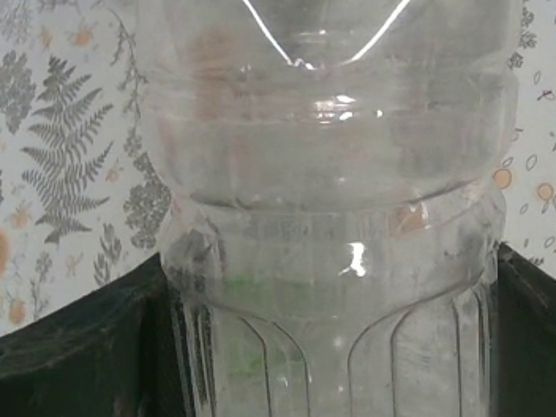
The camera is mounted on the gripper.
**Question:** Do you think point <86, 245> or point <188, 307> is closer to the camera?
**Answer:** Point <188, 307>.

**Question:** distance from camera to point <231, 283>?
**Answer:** 119mm.

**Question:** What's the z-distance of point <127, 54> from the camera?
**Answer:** 486mm.

